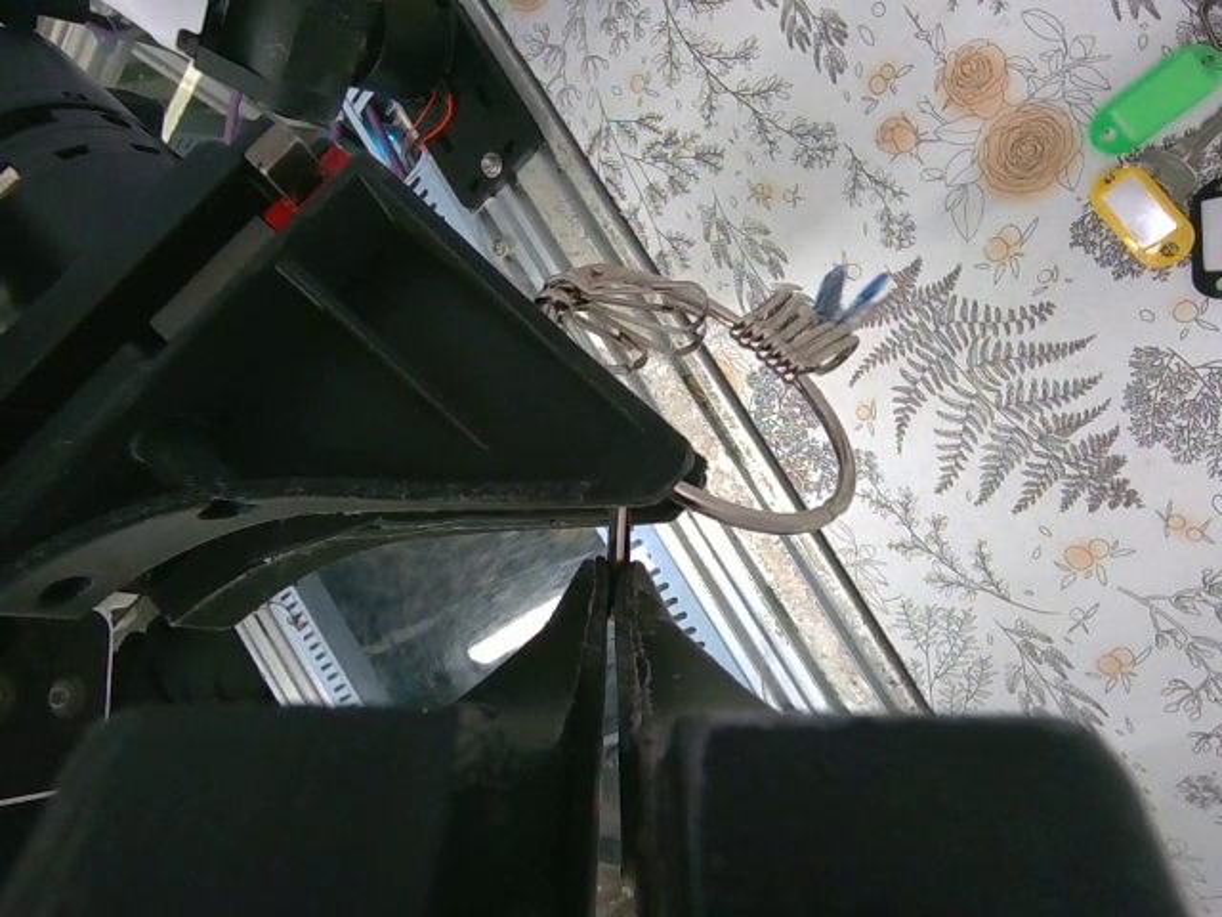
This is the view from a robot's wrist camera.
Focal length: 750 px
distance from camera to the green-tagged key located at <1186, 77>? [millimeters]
298 millimeters.
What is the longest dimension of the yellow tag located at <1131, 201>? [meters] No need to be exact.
0.05 meters.
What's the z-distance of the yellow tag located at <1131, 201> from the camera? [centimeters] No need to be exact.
32 centimeters.
